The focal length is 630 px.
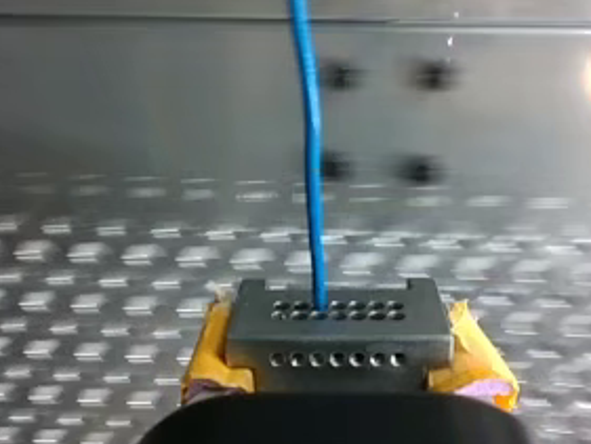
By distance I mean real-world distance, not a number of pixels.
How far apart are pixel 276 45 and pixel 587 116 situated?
0.102 metres

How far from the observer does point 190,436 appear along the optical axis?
79 millimetres

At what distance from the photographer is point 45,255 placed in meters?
0.237

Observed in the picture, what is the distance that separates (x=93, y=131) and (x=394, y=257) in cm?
11.2

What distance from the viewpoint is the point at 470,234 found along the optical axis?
0.704 ft

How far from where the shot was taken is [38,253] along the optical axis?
0.777ft

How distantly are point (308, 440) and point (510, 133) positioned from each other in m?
0.154

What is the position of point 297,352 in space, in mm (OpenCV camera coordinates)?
(0, 23, 113)

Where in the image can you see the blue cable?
(314,125)

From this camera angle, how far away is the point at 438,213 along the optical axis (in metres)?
0.214

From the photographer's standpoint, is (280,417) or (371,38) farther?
(371,38)

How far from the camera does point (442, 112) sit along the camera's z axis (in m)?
0.204

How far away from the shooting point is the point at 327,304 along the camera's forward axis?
0.395ft

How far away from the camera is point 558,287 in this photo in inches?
8.51

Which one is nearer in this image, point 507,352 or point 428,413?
point 428,413

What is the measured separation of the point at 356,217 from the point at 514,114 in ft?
0.202

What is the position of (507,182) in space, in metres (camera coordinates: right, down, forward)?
(0.071, -0.013, 0.208)

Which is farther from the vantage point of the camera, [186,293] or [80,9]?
[186,293]
